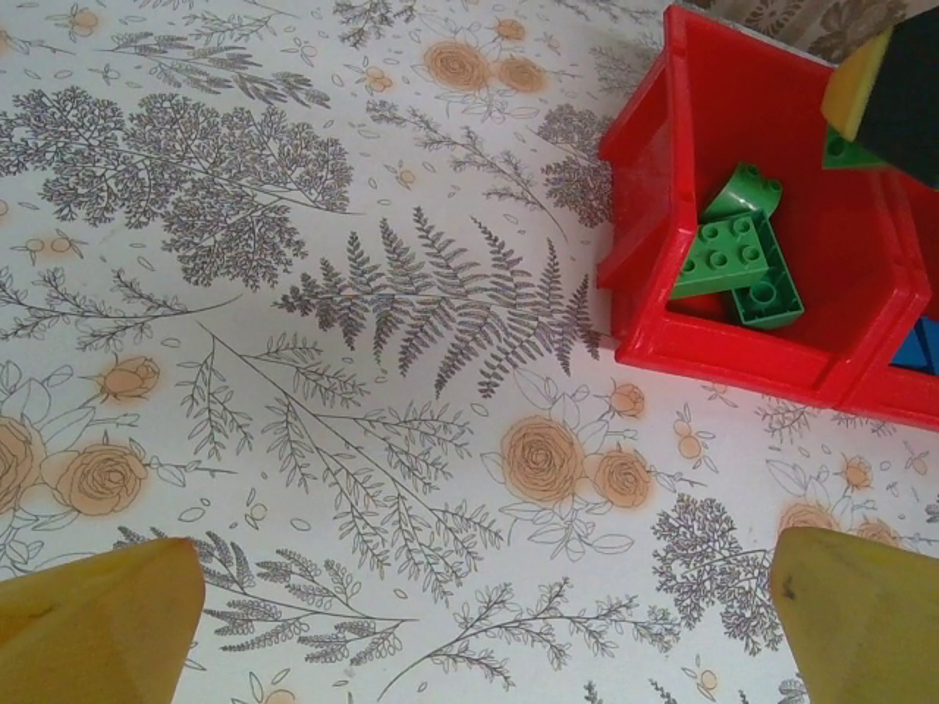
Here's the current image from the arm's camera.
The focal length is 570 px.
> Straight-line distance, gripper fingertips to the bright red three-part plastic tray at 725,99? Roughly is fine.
The gap is 32 cm.
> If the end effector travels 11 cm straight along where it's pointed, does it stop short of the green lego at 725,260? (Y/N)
Y.
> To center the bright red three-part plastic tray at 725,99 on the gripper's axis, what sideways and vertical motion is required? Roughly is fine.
Move the gripper 14 cm right and 6 cm up.
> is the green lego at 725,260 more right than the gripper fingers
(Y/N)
Y.
